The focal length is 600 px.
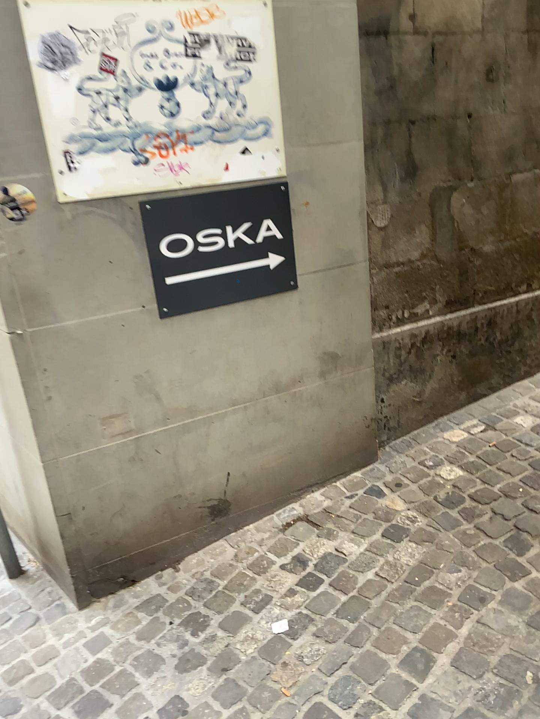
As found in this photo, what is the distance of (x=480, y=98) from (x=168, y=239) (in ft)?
5.16

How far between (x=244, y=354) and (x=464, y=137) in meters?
1.39

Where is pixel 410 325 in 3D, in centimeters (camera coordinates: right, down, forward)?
(65, -12, 274)

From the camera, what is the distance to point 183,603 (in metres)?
2.11

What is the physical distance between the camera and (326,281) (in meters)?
2.38

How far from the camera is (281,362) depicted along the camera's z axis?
2377mm

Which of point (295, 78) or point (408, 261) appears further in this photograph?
point (408, 261)

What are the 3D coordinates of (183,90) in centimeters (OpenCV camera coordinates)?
(-28, -85, 194)

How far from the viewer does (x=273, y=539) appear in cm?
235

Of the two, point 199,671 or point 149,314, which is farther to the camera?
point 149,314

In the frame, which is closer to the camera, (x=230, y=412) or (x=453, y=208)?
(x=230, y=412)

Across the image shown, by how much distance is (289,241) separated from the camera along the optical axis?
2.26m

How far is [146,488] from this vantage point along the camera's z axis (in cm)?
224

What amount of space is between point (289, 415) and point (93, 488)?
816mm

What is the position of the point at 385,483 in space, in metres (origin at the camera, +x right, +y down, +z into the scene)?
(0.50, 0.56, 2.55)

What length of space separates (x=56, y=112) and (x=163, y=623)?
168cm

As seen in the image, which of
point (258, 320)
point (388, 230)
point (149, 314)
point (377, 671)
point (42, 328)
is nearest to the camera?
point (377, 671)

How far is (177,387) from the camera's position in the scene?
7.21 ft

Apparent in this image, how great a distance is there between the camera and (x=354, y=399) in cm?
260

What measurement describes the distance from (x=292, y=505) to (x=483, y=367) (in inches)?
48.5

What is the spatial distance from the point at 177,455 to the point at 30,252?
90 cm

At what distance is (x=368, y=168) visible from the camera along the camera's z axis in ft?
8.09

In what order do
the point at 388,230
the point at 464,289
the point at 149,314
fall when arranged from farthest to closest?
the point at 464,289
the point at 388,230
the point at 149,314
